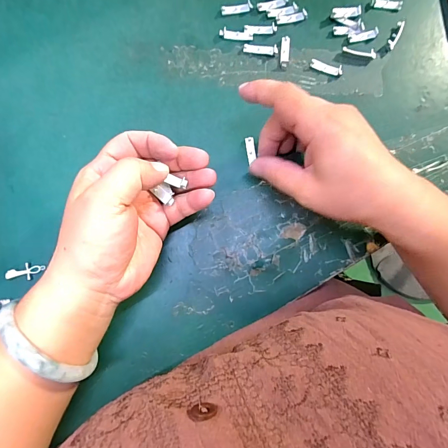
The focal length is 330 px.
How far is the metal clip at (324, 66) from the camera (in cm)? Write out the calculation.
Edges: (309, 64), (342, 72)
True size ≈ 3.0 cm
Apparent size = sqrt((342 - 309)^2 + (72 - 64)^2) = 34 px
Distance from the camera = focal length * true size / apparent size = 330 * 3.0 / 34 = 29.1 cm
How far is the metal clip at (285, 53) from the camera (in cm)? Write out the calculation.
Edges: (286, 35), (284, 68)
True size ≈ 2.9 cm
Apparent size = sqrt((286 - 284)^2 + (68 - 35)^2) = 33 px
Distance from the camera = focal length * true size / apparent size = 330 * 2.9 / 33 = 29.0 cm
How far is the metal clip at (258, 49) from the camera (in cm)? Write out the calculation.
Edges: (242, 49), (278, 50)
True size ≈ 3.2 cm
Apparent size = sqrt((278 - 242)^2 + (50 - 49)^2) = 36 px
Distance from the camera = focal length * true size / apparent size = 330 * 3.2 / 36 = 29.3 cm
